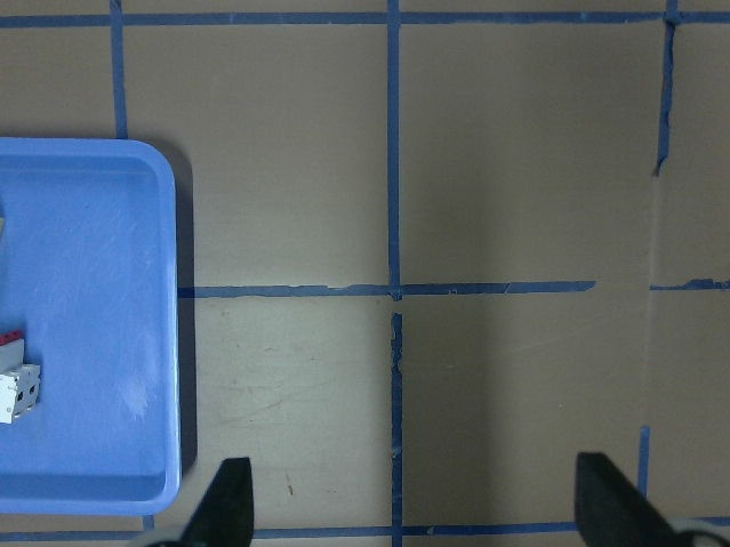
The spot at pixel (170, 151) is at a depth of 47.0 centimeters.
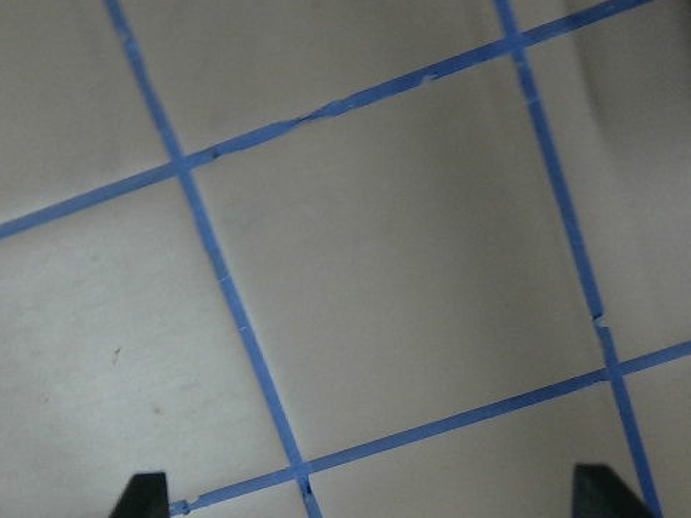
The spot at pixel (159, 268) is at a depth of 46.3 centimeters.
